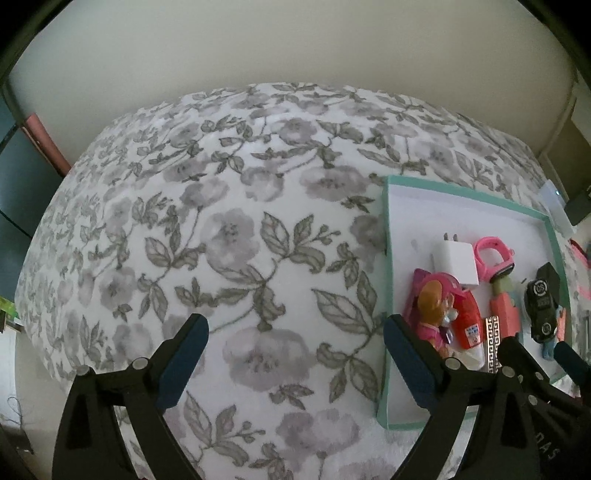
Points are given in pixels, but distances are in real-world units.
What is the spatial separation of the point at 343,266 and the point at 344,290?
0.02 meters

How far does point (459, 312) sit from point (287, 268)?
0.17 metres

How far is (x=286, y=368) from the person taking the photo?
17.3 centimetres

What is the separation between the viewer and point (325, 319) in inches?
7.39

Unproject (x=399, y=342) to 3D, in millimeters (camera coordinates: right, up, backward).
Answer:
(48, -40, -91)

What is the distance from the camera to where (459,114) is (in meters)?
0.31

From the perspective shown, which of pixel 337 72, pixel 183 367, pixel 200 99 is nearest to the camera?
pixel 183 367

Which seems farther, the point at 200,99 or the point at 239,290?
the point at 200,99

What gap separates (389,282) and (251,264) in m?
0.13

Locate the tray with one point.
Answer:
(386, 259)

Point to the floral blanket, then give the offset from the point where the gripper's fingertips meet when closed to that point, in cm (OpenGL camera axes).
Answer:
[222,222], offset (-8.0, 7.0, -11.0)

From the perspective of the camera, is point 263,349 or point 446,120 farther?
point 446,120

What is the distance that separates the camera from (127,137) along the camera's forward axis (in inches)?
15.38

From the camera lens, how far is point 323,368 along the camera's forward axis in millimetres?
170

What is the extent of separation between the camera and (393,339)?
9.7 centimetres

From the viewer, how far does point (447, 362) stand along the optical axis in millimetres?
65

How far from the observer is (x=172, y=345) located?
0.08 metres

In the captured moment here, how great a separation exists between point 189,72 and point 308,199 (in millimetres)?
517

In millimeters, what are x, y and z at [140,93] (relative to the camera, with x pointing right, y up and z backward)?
(-468, 487, -440)
